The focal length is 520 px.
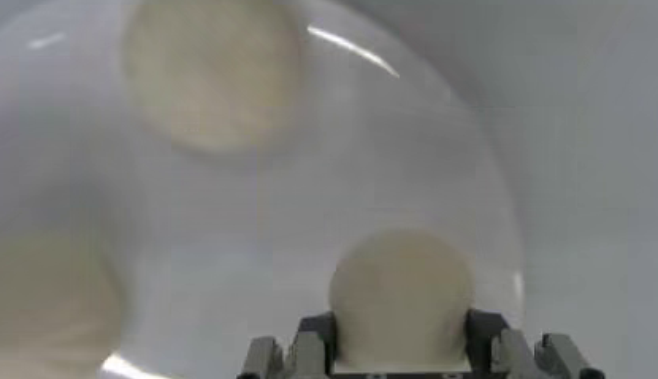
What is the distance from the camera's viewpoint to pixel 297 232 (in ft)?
0.917

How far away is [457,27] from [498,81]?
38 millimetres

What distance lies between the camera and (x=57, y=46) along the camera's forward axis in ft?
0.826

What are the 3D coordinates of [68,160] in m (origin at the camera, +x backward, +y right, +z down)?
(-0.265, -0.125, -0.014)

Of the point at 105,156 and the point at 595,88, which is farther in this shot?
the point at 595,88

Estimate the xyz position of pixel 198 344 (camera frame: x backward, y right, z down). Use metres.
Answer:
(-0.278, -0.068, 0.081)

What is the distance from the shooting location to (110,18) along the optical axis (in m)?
0.252

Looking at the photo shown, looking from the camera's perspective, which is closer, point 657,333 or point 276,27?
point 276,27

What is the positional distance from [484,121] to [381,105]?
6.4 centimetres

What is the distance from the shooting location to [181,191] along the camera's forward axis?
0.273 meters

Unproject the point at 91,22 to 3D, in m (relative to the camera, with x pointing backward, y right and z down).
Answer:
(-0.251, -0.108, -0.076)

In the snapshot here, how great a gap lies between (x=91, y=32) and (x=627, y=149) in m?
0.297

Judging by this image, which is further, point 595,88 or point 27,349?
point 595,88

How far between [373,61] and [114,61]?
0.407ft

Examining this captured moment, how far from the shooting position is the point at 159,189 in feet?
0.893

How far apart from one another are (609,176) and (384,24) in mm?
162

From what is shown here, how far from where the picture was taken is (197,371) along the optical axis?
0.279 metres

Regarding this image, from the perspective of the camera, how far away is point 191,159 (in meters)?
0.273

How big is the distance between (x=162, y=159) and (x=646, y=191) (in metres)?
0.280

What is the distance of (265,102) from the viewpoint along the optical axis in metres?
0.272

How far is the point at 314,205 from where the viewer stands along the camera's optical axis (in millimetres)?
279
